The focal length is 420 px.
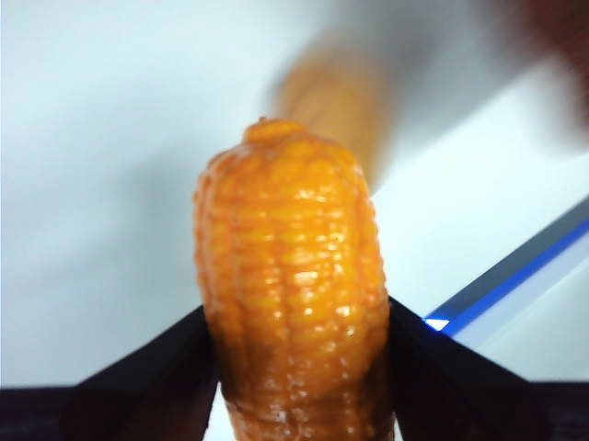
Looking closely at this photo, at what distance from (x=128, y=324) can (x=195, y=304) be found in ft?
0.132

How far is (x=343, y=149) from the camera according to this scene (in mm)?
104

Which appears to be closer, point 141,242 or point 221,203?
point 221,203

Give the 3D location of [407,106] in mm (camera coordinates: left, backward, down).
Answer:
(-77, -304, -84)

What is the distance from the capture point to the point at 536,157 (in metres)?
0.327

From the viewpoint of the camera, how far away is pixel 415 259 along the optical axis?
0.301m

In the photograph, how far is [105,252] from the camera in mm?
252

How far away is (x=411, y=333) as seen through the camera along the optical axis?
0.100m

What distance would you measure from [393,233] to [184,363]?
0.226 m

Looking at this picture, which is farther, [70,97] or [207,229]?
[70,97]

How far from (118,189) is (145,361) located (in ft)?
0.630

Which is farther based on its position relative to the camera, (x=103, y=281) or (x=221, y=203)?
(x=103, y=281)

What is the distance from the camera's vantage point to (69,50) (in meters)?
0.251

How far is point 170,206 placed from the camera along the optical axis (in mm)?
263

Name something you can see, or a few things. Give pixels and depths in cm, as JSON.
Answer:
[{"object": "corn", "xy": [290, 285], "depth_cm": 8.9}]

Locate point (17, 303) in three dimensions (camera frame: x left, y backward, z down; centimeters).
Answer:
(16.1, -23.9, 4.7)

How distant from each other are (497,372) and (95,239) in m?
0.234

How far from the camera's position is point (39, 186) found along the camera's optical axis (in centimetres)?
24.5
